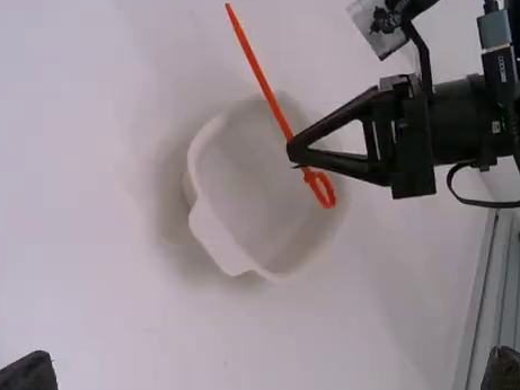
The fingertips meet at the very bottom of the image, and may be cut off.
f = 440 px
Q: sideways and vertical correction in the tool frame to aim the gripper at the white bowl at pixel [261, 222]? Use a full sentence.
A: The gripper should go 8 millimetres to the left and 113 millimetres down.
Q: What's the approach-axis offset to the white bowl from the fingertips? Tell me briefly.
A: Looks like 289 millimetres.
